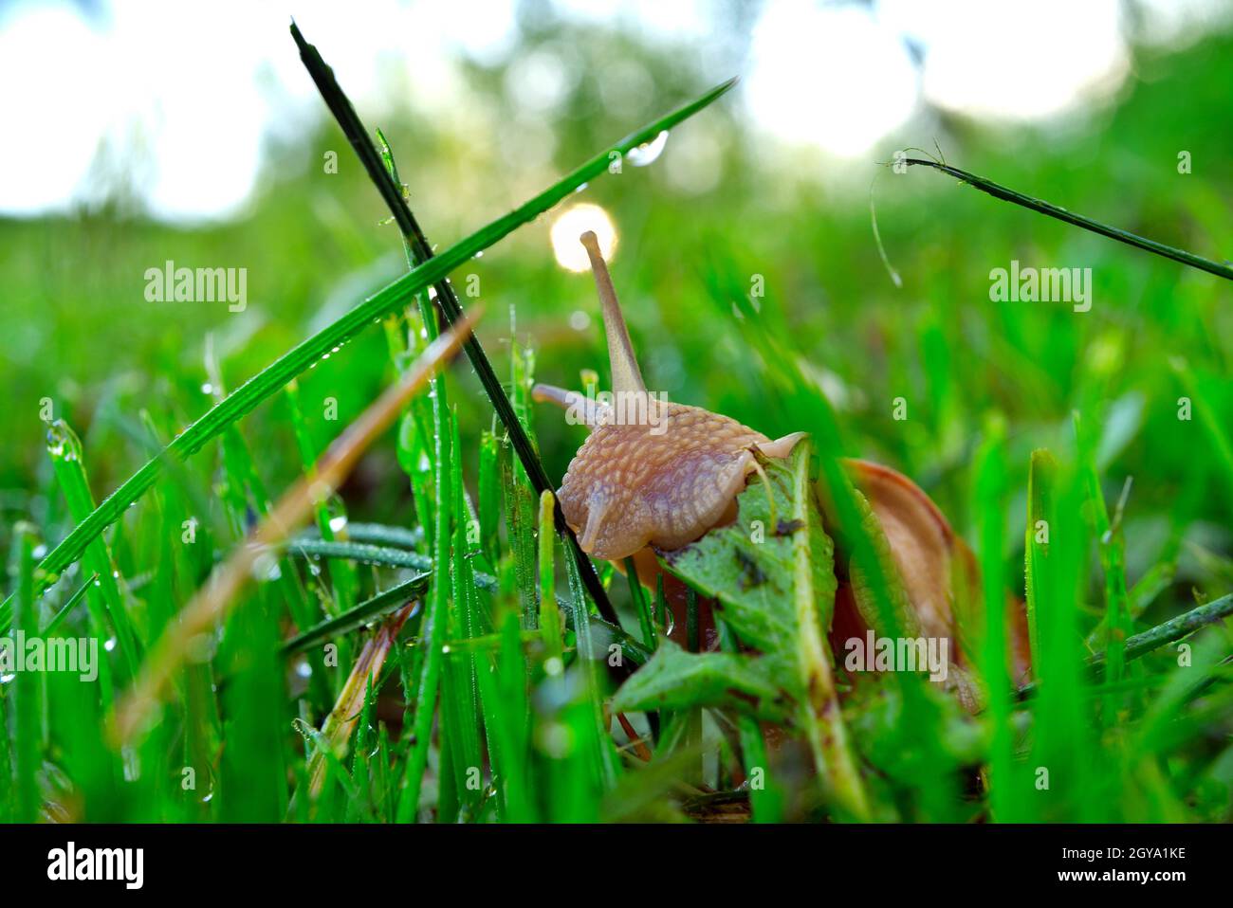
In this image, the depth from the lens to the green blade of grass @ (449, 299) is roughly 0.162 metres.
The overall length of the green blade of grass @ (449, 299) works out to 0.087 metres.
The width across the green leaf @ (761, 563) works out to 0.023 metres.
